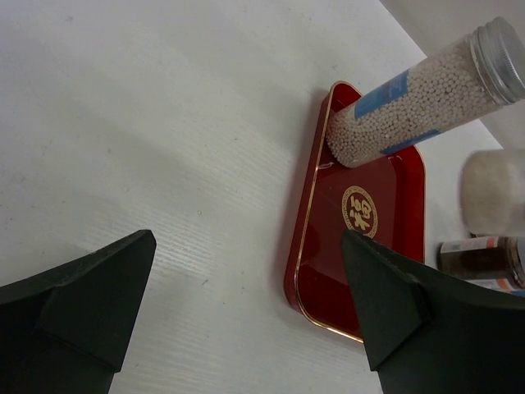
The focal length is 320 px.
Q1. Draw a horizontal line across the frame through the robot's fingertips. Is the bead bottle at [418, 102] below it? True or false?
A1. false

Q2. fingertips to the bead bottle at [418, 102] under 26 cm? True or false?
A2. true

